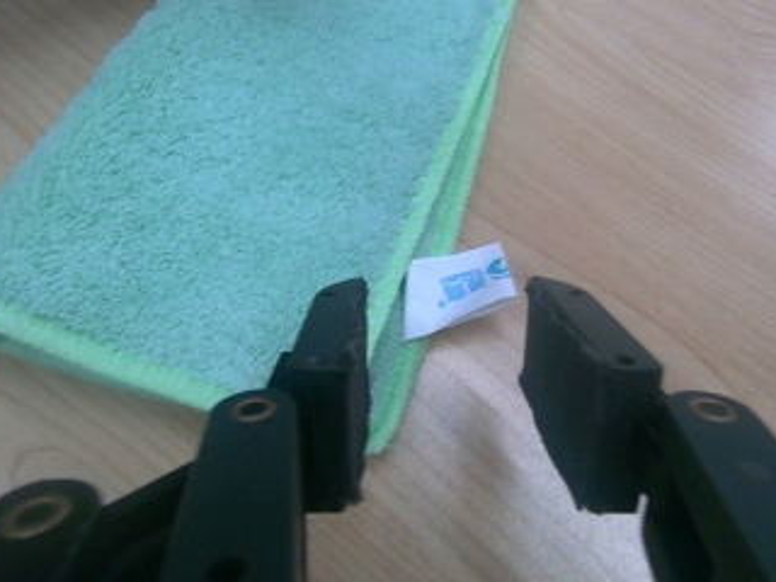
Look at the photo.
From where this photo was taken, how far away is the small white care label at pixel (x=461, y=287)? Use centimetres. about 15.0 centimetres
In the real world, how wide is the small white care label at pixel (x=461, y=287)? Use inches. about 0.8 inches
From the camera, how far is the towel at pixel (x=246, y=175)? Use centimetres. about 16.5 centimetres
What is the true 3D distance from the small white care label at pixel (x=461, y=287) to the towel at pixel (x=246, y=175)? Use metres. about 0.076 metres
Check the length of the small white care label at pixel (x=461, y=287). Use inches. about 1.2 inches
